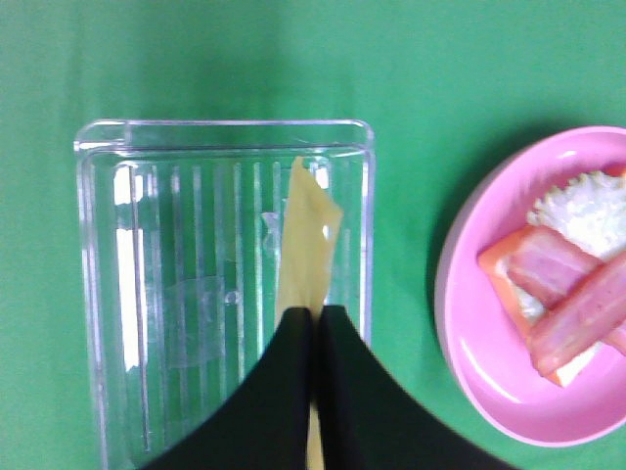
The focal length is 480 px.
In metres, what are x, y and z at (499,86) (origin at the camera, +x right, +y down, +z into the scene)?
(0.118, -0.079, 0.305)

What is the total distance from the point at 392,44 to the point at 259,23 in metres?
0.08

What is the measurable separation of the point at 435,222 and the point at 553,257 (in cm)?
7.3

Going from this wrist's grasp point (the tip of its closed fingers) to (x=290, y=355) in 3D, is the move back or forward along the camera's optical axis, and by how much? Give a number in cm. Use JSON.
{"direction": "back", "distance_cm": 2.9}

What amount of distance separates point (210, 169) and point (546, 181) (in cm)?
21.3

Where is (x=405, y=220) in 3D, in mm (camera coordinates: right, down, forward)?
(59, 5, 301)

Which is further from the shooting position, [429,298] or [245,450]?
[429,298]

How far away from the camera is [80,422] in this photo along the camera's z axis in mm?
263

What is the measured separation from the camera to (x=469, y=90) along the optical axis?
0.983 feet

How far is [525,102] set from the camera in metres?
0.31

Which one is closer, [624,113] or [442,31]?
[442,31]

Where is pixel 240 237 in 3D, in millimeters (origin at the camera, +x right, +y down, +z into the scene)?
(-40, 14, 272)

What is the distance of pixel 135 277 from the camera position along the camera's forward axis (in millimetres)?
260

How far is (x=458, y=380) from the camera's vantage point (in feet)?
0.94

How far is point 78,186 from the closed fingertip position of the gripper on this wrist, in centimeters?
15.6

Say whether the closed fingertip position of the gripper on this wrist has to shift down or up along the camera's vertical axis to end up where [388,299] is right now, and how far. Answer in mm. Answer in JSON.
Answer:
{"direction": "down", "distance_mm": 23}

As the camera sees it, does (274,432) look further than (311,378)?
No

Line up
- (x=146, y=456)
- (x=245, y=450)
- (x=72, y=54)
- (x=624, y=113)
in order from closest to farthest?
1. (x=245, y=450)
2. (x=72, y=54)
3. (x=146, y=456)
4. (x=624, y=113)

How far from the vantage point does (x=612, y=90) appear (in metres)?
0.33

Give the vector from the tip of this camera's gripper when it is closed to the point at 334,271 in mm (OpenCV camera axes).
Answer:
(14, 4, 172)

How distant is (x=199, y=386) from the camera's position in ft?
0.91

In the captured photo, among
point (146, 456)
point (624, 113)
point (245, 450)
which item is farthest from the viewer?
point (624, 113)

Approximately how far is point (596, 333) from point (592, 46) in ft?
0.61

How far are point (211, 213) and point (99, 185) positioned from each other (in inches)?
2.30

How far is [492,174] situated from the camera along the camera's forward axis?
0.941 ft

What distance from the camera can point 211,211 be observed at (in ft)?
0.87

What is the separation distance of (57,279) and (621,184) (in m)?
0.34
